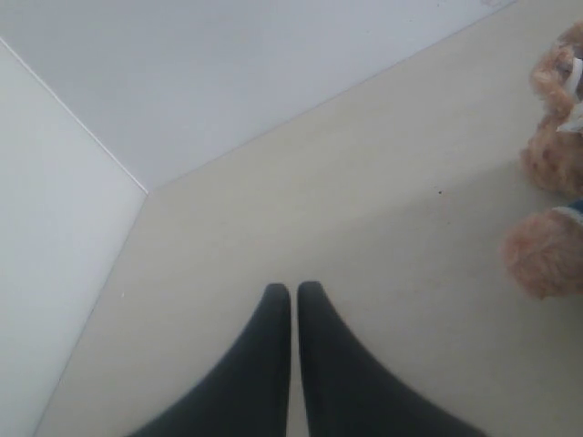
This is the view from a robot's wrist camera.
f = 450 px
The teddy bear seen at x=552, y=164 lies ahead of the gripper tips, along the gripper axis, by 18 cm.
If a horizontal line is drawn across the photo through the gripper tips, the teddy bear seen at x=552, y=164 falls above it.
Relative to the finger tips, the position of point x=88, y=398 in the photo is lower.
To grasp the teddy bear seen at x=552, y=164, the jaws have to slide right.
